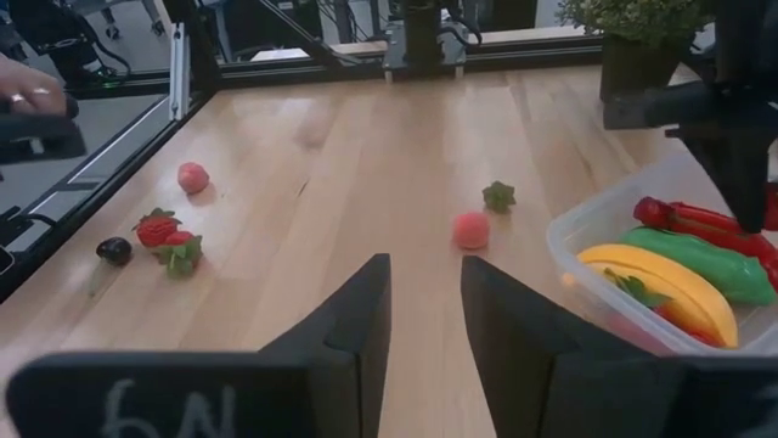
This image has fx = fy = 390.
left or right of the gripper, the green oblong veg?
right
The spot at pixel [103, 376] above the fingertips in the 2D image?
no
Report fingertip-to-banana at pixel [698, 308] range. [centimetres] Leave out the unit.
21.1
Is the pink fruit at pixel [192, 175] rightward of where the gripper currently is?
no
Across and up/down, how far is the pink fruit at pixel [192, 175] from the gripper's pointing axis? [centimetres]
left 22.4, then down 5.1
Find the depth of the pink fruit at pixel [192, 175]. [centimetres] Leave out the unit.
42.8
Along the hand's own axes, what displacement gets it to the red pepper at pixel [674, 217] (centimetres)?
right 19.8, then down 4.3, then forward 16.8
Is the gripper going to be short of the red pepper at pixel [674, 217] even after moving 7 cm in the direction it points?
yes
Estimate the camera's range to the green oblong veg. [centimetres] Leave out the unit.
24.5
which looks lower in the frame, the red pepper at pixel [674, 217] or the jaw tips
the jaw tips
